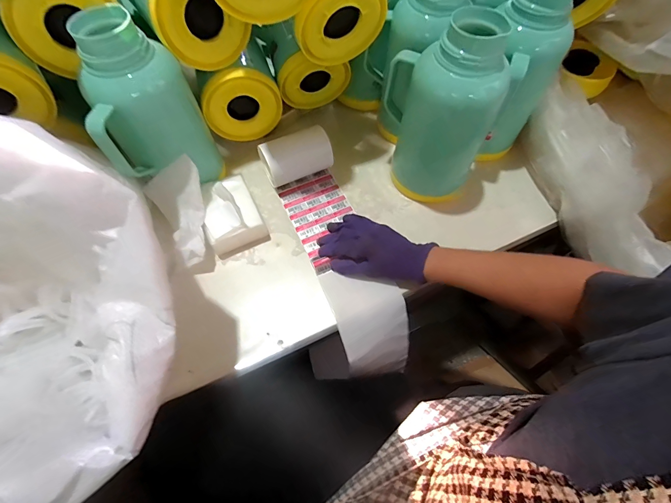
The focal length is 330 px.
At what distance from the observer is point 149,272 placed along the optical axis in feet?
0.992

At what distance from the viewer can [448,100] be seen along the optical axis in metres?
0.442

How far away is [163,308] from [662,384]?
1.207 ft

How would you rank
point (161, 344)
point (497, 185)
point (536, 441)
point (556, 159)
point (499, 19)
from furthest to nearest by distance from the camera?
point (497, 185) → point (556, 159) → point (499, 19) → point (161, 344) → point (536, 441)

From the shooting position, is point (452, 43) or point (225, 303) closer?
point (452, 43)

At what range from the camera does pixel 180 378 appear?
432mm

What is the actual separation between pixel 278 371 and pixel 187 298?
0.358 m

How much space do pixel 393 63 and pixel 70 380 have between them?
56.9 cm

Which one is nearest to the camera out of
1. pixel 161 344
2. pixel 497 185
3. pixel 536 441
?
pixel 536 441

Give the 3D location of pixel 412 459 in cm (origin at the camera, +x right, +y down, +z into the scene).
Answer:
(8.8, 24.0, 37.9)

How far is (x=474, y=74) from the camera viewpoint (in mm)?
404

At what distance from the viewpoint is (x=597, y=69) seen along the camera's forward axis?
2.044 ft

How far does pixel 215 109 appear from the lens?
1.806 feet

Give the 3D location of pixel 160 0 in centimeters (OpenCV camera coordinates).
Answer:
(-22.0, -31.6, 41.2)

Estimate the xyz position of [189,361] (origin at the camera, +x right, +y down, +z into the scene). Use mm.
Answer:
(-200, 151, 449)

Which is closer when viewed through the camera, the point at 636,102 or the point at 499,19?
the point at 499,19

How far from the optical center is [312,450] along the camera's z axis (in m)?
0.726

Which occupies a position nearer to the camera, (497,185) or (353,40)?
(353,40)

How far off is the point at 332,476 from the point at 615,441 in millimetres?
656

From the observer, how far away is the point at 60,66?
1.457 feet

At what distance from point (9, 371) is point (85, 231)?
18.4 cm

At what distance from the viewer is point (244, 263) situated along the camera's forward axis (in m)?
0.523

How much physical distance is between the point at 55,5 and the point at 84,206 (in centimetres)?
32.2
